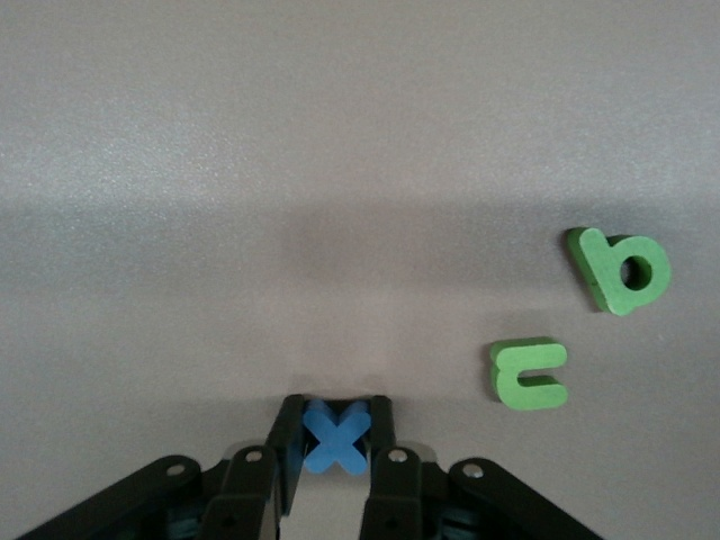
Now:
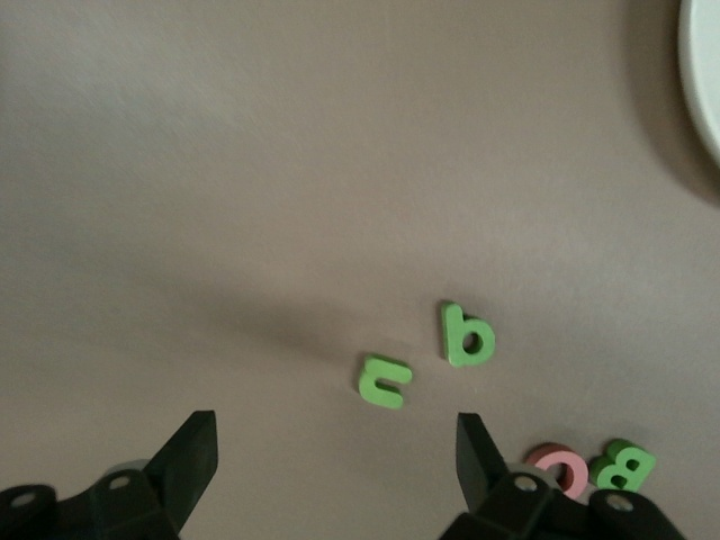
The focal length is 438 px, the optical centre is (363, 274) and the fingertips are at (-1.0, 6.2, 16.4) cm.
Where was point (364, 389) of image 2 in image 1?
[506, 394]
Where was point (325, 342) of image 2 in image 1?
[429, 352]
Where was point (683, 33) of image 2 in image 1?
out of view
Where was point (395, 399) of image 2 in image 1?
[554, 393]
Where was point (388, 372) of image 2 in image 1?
[530, 360]
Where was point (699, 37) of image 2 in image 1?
out of view
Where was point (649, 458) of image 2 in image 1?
out of view
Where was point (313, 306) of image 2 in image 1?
[392, 310]
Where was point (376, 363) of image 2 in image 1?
[509, 354]
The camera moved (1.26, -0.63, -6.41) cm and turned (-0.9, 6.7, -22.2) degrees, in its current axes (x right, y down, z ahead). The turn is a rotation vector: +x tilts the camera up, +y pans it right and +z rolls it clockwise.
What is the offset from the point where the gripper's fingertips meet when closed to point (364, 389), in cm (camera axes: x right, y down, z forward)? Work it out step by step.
In image 1: (506, 394)
Lens distortion: small
Corrected for the turn = (506, 394) rotated by (0.9, -6.7, 22.2) degrees = (400, 418)
Parallax in x = 400 - 364 = 36 px
Pixels from centre = 400 - 363 = 37 px
Depth = (focal length × move right - pixels from centre × move ahead) / parallax = (438 × 1.26 - 37 × (-6.41)) / 36 = (551.88 - (-237.17)) / 36 = 789.05 / 36 = 21.9 cm
Right of the camera = (x - centre x) × depth / focal length = (364 - 363) × 21.9 / 438 = 0.0 cm
Down from the camera = (y - centre y) × depth / focal length = (389 - 274) × 21.9 / 438 = 5.8 cm
Offset = (right, down, depth) - fingertips = (0.0, 5.8, 21.9) - (-1.0, 6.2, 16.4) = (1.0, -0.4, 5.5) cm
Is that point where the fingertips would close? no
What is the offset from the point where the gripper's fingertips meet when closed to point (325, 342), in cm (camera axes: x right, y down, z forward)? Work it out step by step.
In image 1: (429, 352)
Lens distortion: small
Corrected for the turn = (429, 352) rotated by (0.9, -6.7, 22.2) degrees = (346, 354)
Parallax in x = 346 - 325 = 21 px
Pixels from centre = 346 - 363 = -17 px
Depth = (focal length × move right - pixels from centre × move ahead) / parallax = (438 × 1.26 - (-17) × (-6.41)) / 21 = (551.88 - 108.97) / 21 = 442.91 / 21 = 21.1 cm
Right of the camera = (x - centre x) × depth / focal length = (325 - 363) × 21.1 / 438 = -1.8 cm
Down from the camera = (y - centre y) × depth / focal length = (342 - 274) × 21.1 / 438 = 3.3 cm
Offset = (right, down, depth) - fingertips = (-1.8, 3.3, 21.1) - (-1.0, 6.2, 16.4) = (-0.8, -2.9, 4.7) cm
Is that point where the fingertips would close? no
